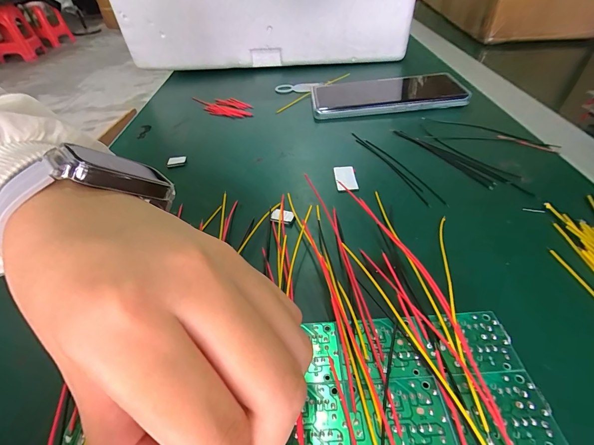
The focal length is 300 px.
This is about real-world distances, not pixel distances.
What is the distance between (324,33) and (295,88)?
0.09 metres

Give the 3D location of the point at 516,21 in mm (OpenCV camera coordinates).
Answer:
(350, -322, 482)

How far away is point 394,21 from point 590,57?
0.35 m

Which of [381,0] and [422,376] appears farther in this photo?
[381,0]

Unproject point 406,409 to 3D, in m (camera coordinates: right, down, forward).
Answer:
(0.040, 0.068, 0.110)

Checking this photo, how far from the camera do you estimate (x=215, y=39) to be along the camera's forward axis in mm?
409

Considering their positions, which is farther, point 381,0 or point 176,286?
point 381,0

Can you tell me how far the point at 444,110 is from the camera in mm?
315

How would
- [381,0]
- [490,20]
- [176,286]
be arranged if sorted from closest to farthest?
[176,286] < [381,0] < [490,20]

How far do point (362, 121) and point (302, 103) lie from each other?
0.08 metres

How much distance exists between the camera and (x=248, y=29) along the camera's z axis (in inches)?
15.70

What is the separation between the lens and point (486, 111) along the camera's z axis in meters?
0.30

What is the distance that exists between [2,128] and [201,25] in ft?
1.10

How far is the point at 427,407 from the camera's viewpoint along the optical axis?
11.0 cm

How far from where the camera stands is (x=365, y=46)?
0.41 m

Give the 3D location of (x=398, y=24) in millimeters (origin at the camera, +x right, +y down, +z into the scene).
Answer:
(130, -255, 390)

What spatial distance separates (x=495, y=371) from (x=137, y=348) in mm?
126

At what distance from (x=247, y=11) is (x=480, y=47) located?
1.297 feet

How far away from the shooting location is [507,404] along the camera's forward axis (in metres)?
0.11

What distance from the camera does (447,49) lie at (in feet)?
1.53

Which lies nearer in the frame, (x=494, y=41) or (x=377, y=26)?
(x=377, y=26)

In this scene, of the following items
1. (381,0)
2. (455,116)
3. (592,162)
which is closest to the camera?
(592,162)

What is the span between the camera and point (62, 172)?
0.11 metres
